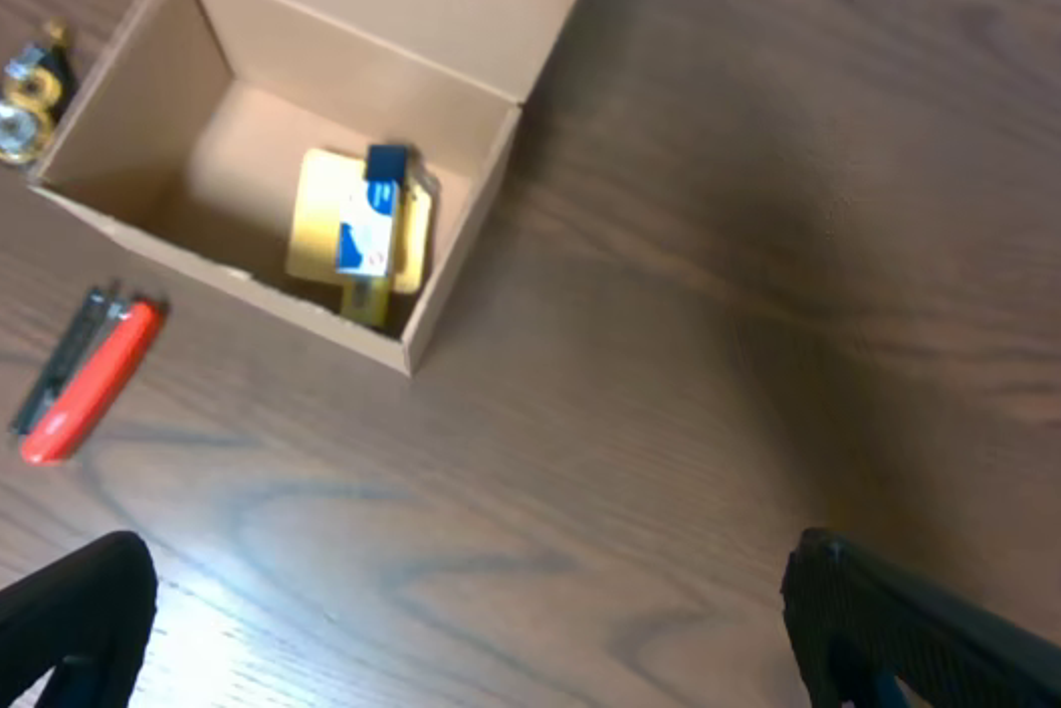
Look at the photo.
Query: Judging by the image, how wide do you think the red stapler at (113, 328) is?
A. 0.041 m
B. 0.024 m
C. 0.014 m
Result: A. 0.041 m
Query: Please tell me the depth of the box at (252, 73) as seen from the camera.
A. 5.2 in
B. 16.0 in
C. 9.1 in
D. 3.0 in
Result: B. 16.0 in
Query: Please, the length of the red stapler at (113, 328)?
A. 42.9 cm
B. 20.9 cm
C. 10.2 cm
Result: C. 10.2 cm
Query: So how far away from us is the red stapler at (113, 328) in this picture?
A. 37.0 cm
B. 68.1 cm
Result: A. 37.0 cm
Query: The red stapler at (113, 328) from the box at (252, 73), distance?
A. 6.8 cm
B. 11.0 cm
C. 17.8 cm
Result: C. 17.8 cm
